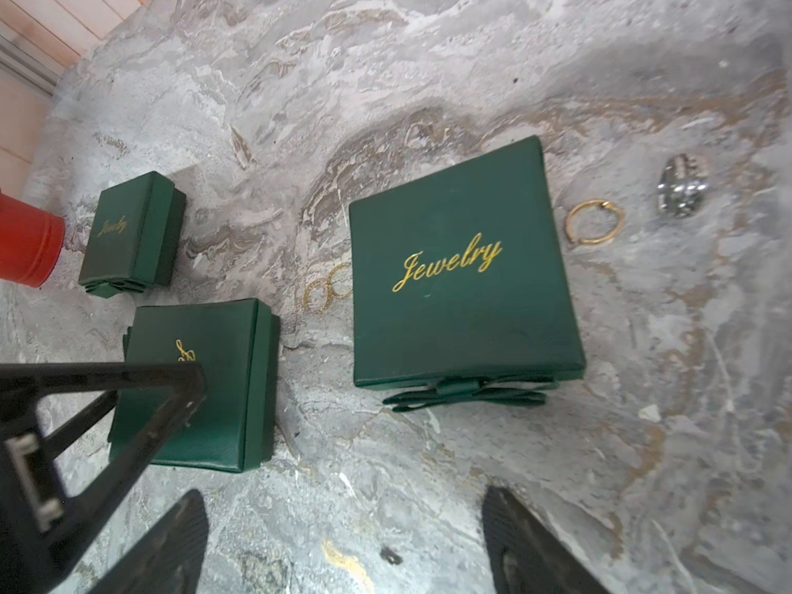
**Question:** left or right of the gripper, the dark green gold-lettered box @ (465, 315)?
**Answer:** right

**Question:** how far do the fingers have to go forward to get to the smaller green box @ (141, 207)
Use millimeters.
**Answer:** 218mm

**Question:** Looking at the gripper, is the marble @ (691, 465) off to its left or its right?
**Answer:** right

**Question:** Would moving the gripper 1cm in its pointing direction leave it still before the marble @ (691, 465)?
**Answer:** yes

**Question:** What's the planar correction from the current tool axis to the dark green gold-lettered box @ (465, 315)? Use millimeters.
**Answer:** 44mm to the right; 25mm up

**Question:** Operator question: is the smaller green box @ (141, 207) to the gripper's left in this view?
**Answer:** yes

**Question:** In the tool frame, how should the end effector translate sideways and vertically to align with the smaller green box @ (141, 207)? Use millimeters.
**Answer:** 167mm to the left; 31mm up

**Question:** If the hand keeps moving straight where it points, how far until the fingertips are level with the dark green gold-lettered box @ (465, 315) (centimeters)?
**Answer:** 5.9cm

